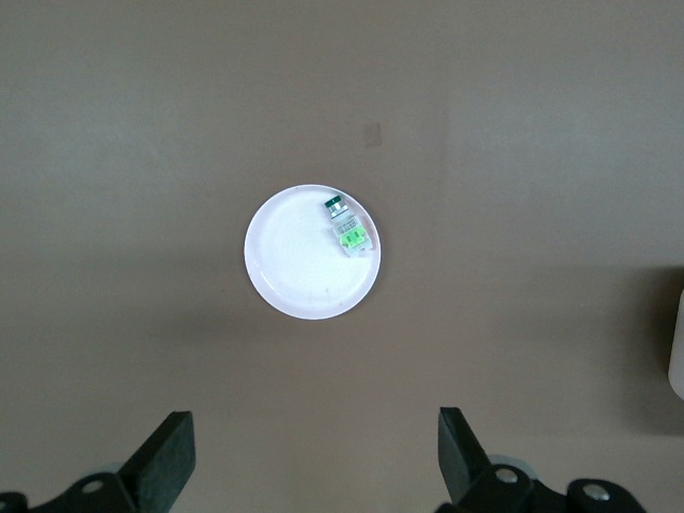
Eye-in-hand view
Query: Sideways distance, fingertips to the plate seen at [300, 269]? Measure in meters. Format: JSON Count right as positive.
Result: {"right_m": -0.05}
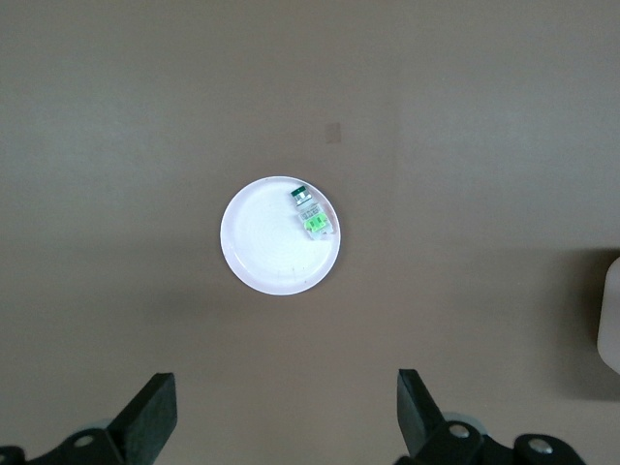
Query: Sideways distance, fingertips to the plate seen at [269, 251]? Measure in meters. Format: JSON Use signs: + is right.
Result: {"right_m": -0.06}
